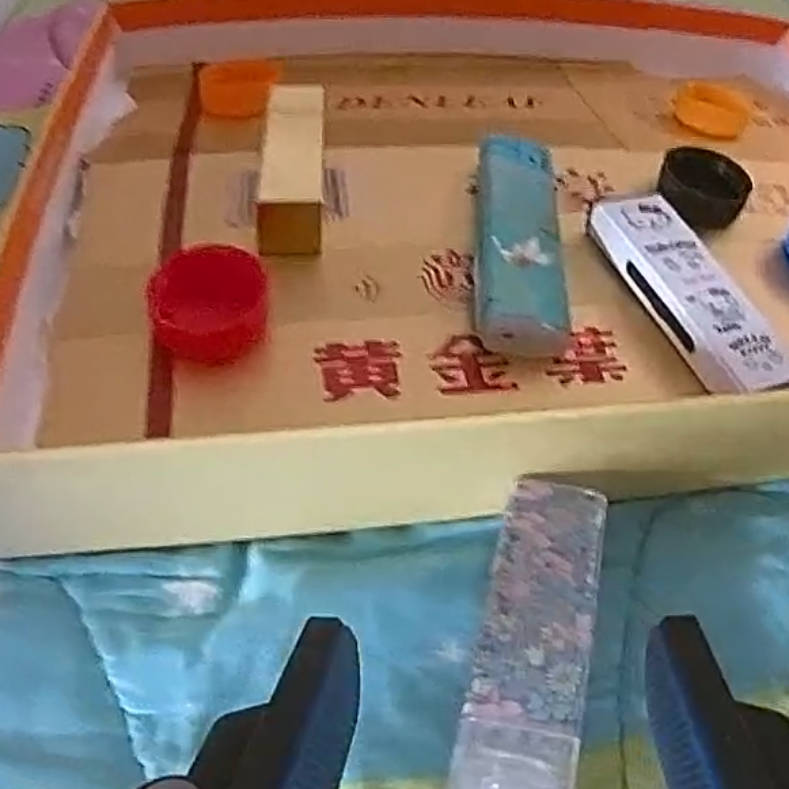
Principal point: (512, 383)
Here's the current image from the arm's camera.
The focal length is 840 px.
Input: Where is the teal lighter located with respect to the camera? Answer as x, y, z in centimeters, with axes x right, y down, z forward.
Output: 0.3, -2.9, 20.3
